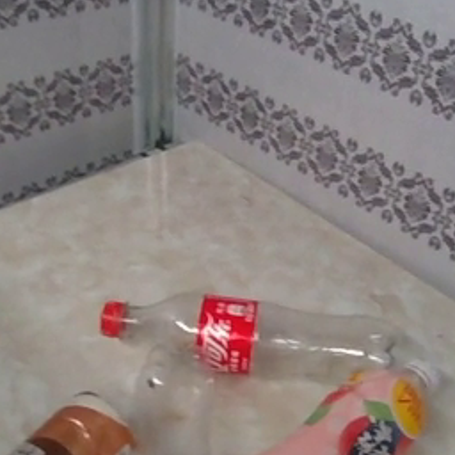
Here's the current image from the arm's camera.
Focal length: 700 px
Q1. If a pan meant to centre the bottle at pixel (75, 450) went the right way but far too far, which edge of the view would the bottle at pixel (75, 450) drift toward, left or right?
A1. right

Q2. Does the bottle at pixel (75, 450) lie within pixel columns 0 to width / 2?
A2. yes

